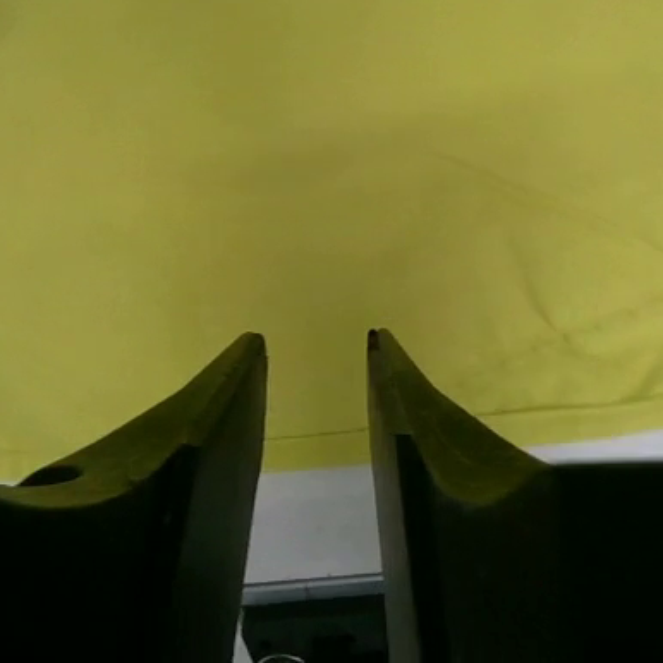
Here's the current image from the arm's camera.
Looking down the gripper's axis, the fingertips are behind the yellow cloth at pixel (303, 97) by 94 mm.
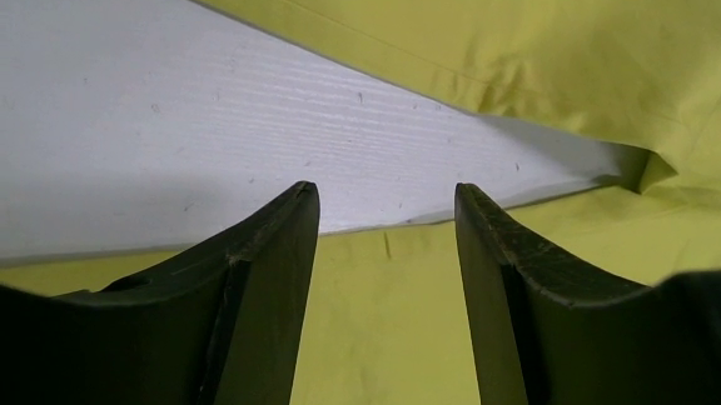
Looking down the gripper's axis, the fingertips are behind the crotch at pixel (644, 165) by 112 mm.
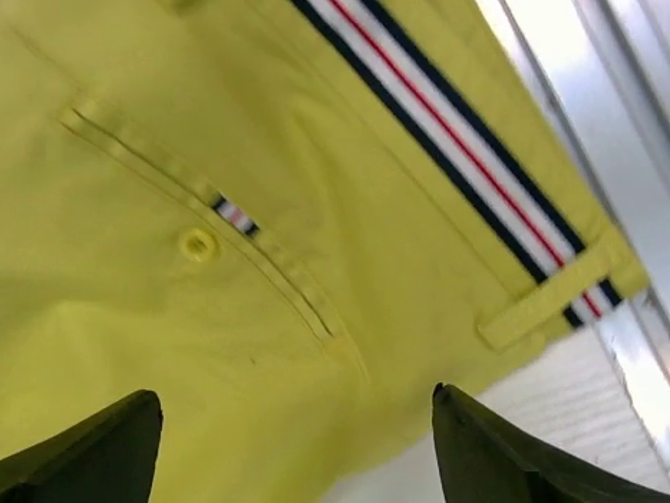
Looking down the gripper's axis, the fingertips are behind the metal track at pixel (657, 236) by 80 mm.
